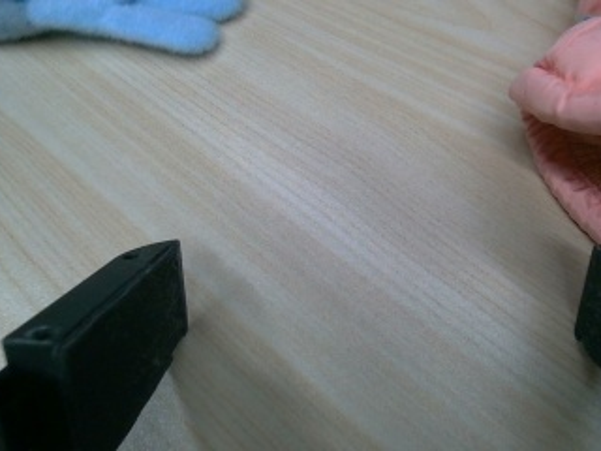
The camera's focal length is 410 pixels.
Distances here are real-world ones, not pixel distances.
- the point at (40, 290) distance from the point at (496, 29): 16.3 cm.
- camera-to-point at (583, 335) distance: 8.6 cm.
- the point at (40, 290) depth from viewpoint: 10.8 cm.
